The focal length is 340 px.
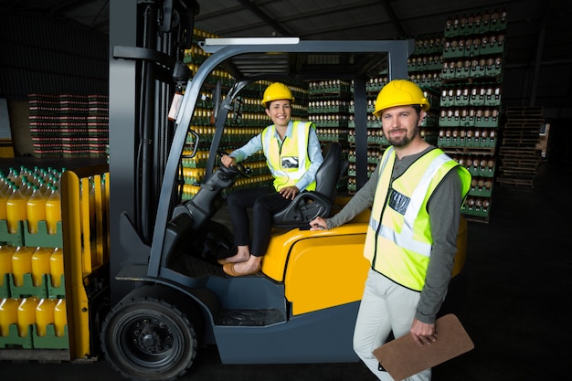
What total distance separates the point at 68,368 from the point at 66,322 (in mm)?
392

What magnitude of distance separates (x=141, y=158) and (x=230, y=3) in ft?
52.4

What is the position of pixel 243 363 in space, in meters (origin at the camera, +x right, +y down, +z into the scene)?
(-0.33, 1.36, 2.68)

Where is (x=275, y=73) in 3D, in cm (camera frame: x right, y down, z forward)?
(-11, -120, 351)

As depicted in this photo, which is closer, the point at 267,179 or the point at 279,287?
the point at 279,287

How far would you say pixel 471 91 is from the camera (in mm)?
8547

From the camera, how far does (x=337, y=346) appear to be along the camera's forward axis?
267cm

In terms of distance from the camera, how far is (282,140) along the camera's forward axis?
316 centimetres

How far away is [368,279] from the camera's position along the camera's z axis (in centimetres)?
214

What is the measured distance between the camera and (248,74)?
359 centimetres

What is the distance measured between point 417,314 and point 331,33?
797 inches

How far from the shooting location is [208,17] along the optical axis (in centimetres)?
1808

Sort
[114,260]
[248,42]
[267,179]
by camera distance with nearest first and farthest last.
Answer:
[248,42] < [114,260] < [267,179]

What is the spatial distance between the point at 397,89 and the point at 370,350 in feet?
5.17

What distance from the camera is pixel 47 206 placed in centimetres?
282

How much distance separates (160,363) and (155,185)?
1495 millimetres

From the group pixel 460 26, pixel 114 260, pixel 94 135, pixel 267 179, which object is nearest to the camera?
pixel 114 260

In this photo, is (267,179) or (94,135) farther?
(94,135)

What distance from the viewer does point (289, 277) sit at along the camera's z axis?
2.67m

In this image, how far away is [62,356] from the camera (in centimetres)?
287

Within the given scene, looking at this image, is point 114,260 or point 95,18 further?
point 95,18

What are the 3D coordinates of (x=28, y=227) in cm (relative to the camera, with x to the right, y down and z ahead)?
(-214, 31, 284)

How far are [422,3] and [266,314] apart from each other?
1670 cm
